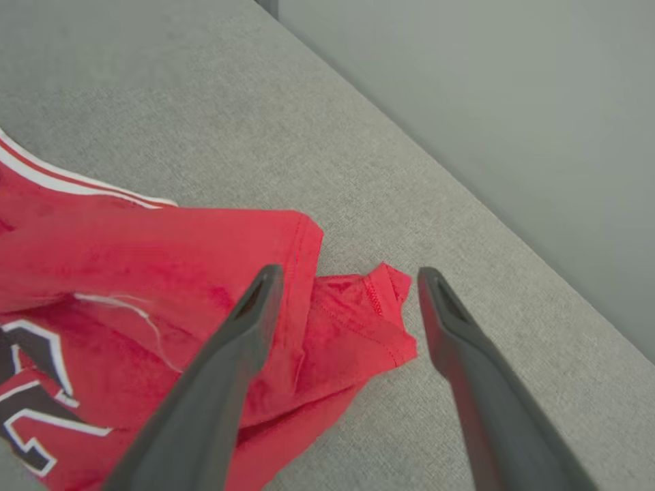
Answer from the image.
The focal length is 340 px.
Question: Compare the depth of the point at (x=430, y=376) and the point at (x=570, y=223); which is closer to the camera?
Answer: the point at (x=430, y=376)

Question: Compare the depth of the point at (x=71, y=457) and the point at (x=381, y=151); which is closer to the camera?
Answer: the point at (x=71, y=457)

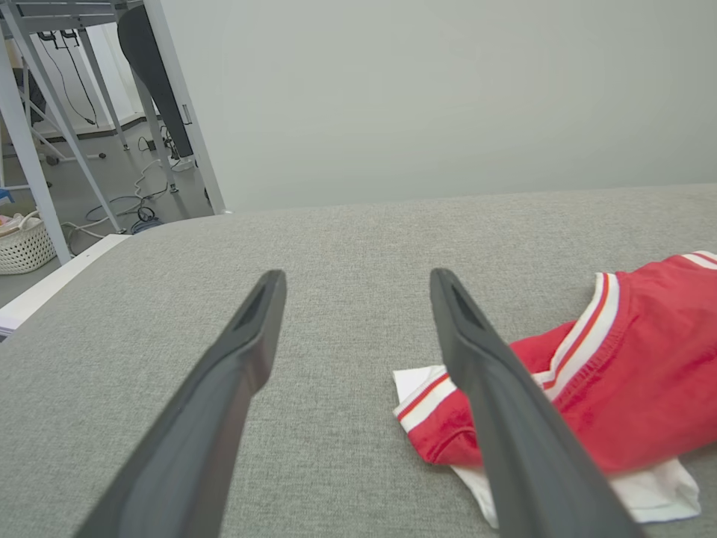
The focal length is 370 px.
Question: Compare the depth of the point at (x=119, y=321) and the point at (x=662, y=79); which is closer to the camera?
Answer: the point at (x=119, y=321)

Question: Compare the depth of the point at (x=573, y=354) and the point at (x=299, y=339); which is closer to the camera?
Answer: the point at (x=573, y=354)

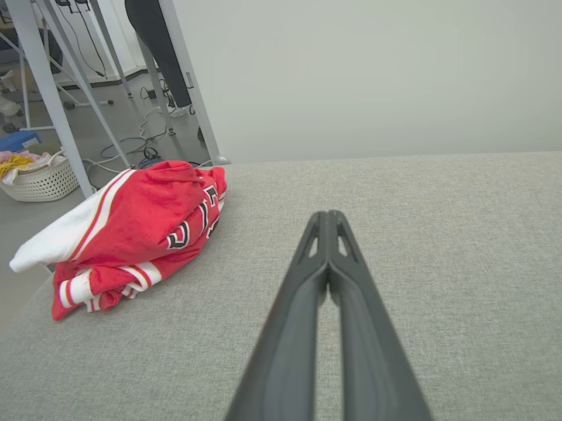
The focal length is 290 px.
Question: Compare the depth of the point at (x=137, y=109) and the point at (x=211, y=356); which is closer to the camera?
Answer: the point at (x=211, y=356)

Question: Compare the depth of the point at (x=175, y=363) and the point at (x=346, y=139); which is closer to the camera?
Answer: the point at (x=175, y=363)

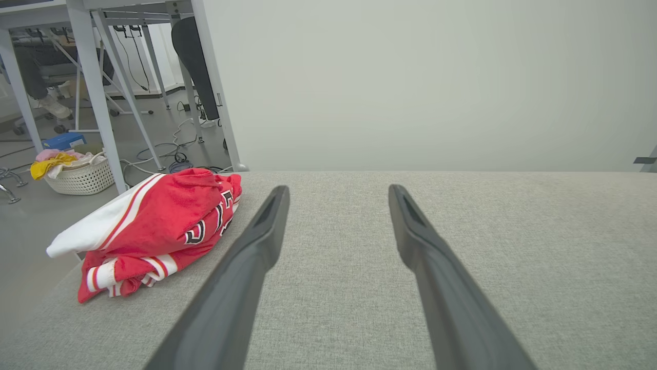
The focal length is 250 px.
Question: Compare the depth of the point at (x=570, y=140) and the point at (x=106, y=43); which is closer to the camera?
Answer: the point at (x=570, y=140)

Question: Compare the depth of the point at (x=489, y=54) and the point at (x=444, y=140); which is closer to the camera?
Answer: the point at (x=489, y=54)

